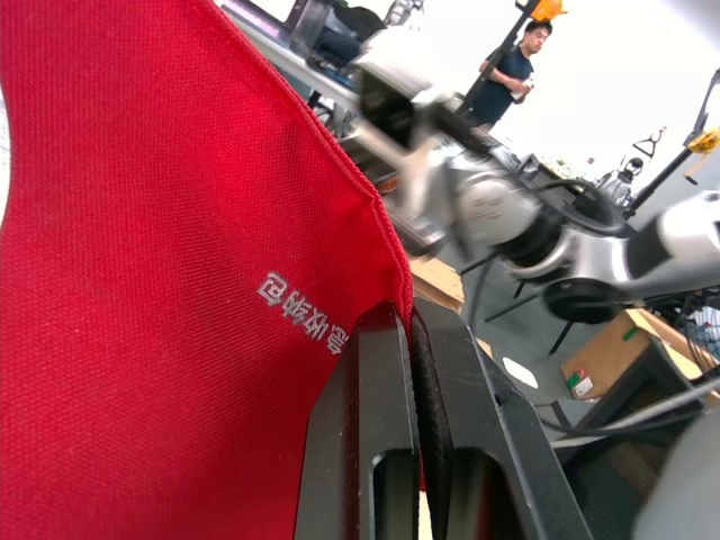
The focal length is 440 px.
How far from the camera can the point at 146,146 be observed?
0.286ft

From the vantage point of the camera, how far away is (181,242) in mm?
92

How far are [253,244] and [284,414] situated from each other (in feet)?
0.13

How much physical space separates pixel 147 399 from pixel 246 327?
0.03 metres

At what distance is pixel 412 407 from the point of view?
0.208 feet

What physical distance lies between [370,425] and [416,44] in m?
0.19

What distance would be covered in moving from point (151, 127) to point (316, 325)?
54mm

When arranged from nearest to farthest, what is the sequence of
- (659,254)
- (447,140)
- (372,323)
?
1. (372,323)
2. (447,140)
3. (659,254)

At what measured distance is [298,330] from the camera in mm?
103

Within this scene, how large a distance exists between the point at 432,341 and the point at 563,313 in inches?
14.18

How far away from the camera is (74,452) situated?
0.08 metres

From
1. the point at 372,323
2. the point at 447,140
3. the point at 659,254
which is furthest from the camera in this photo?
the point at 659,254

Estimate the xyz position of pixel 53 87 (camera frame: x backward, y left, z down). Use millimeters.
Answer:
(-81, 58, -35)

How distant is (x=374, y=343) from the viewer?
0.246 feet

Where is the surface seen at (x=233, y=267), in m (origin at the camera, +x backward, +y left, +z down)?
(-0.097, 0.029, -0.001)

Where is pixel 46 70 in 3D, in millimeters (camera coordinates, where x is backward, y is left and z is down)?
(-80, 59, -37)

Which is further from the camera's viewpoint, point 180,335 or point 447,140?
point 447,140

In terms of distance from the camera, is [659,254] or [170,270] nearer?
[170,270]

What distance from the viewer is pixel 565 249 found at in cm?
35.3

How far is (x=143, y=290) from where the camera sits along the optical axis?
91mm

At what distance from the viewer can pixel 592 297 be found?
1.197ft

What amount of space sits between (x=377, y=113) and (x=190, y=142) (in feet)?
0.47
